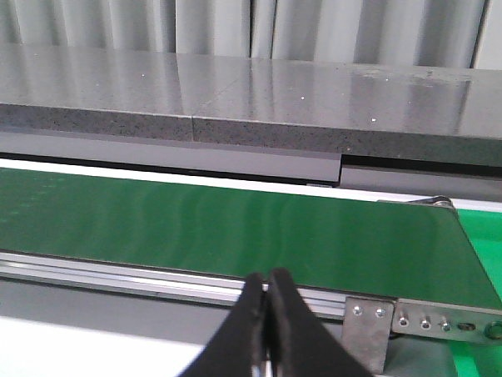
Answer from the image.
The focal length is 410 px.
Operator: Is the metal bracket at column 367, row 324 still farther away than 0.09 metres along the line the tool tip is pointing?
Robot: Yep
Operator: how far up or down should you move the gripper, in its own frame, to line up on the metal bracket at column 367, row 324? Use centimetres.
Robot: Down: 12.5 centimetres
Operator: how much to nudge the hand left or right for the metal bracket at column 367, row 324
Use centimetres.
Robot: Right: 7.1 centimetres
